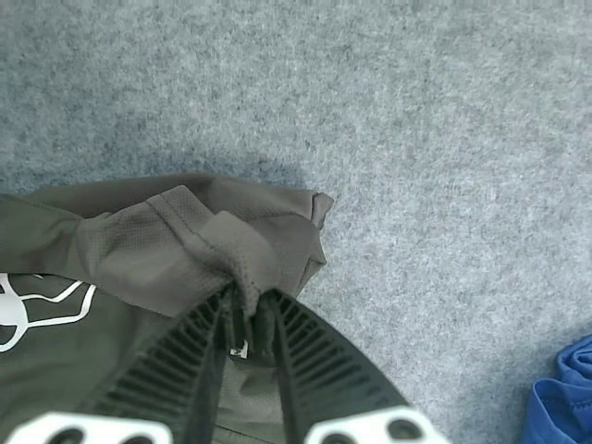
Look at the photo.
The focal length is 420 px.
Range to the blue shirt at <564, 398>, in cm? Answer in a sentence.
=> Along the camera's viewing axis, the blue shirt at <564, 398> is 23.3 centimetres out.
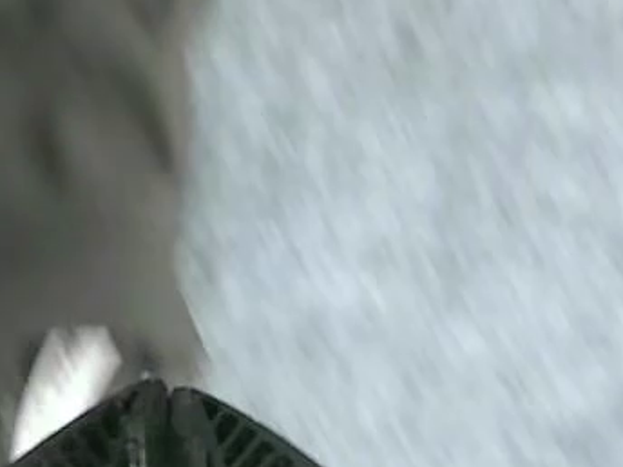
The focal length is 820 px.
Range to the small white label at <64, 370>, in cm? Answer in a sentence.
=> Along the camera's viewing axis, the small white label at <64, 370> is 15.4 centimetres out.
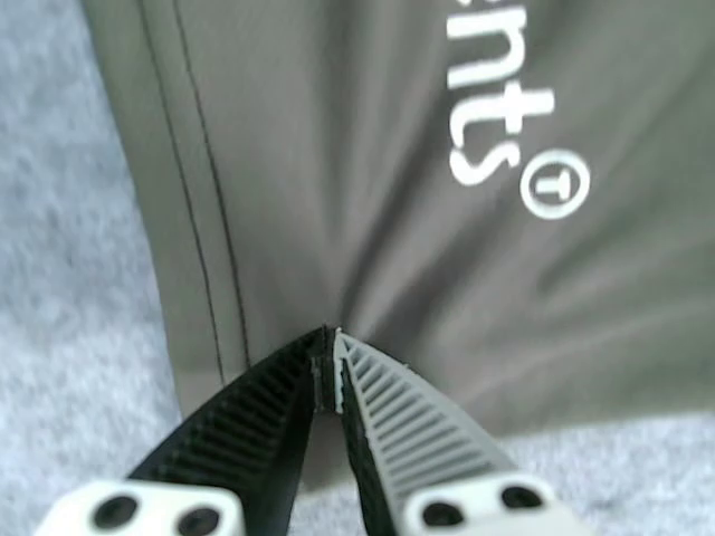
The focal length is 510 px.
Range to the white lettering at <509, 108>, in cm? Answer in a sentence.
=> Along the camera's viewing axis, the white lettering at <509, 108> is 11.5 centimetres out.
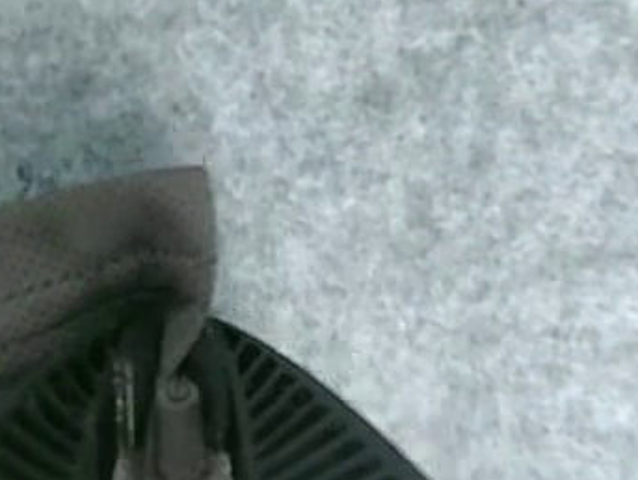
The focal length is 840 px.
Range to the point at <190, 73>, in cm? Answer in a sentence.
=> Along the camera's viewing axis, the point at <190, 73> is 11.9 centimetres out.
